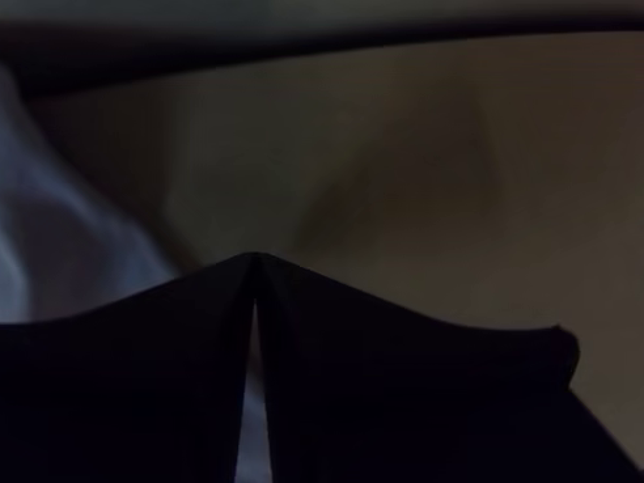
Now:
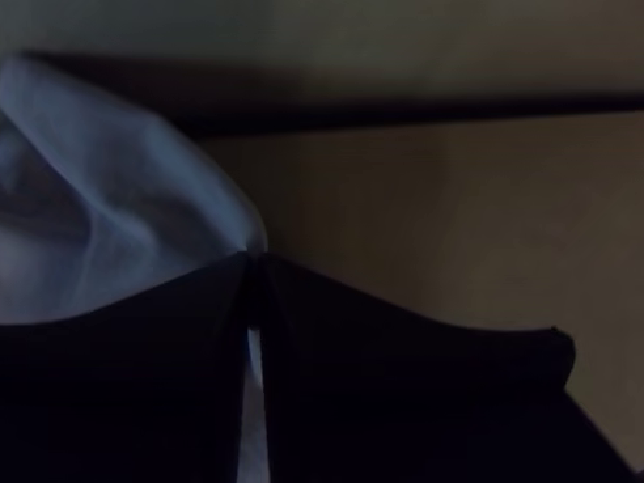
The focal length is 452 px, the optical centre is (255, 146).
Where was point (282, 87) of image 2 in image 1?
[264, 9]
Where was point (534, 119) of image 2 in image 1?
[553, 38]
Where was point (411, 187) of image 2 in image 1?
[419, 114]
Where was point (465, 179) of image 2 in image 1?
[480, 104]
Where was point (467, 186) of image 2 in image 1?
[484, 111]
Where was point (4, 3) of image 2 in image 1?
out of view
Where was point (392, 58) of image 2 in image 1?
out of view
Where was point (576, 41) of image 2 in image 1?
out of view
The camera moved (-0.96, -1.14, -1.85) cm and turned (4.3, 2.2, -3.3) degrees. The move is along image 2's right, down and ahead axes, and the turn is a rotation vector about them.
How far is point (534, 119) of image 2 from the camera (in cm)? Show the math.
Match in image 1: (553, 38)
Lens distortion: too large to triangulate
Depth by eye ~ 15.2 cm
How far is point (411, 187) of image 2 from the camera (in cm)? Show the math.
Match in image 1: (419, 114)
Lens distortion: too large to triangulate
Depth by eye ~ 14.8 cm
